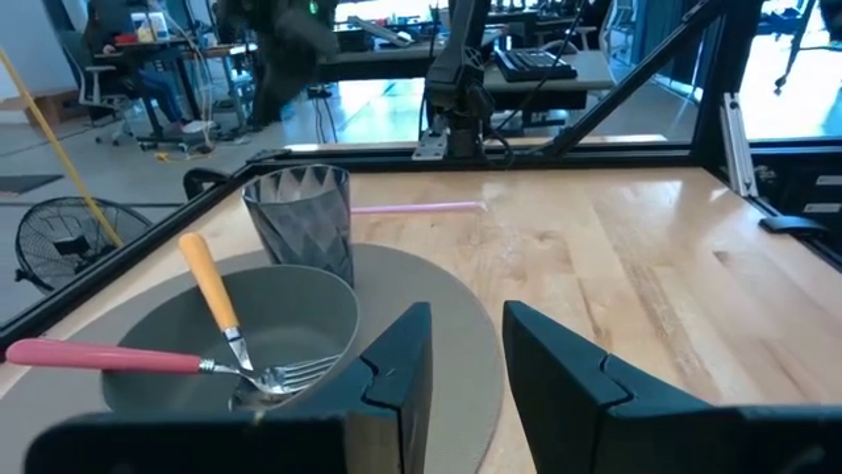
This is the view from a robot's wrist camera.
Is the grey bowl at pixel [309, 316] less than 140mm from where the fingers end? No.
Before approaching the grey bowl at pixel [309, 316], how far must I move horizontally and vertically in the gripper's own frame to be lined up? 109mm to the left; 128mm down.
